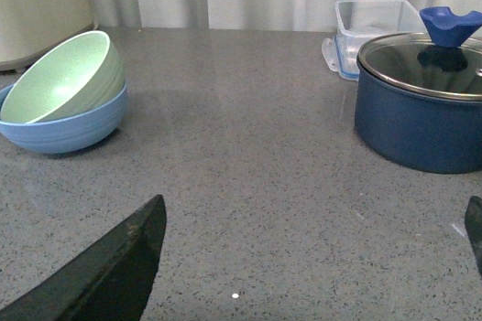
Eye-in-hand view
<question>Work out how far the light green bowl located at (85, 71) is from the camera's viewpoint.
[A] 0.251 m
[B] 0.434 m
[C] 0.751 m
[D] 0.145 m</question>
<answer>[B] 0.434 m</answer>
